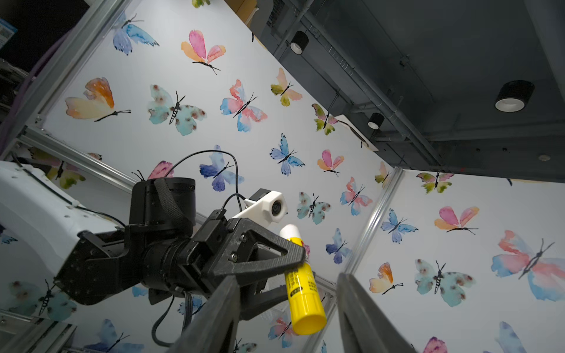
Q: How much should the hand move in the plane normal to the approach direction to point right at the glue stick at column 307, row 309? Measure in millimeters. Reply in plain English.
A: The sideways and vertical offset from the gripper's axis to the glue stick at column 307, row 309 is 15 millimeters right and 49 millimeters down.
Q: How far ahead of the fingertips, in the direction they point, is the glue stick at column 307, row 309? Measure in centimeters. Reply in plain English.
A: Measured along the approach axis, the fingertips are short of the glue stick at column 307, row 309 by 2.0 centimeters.
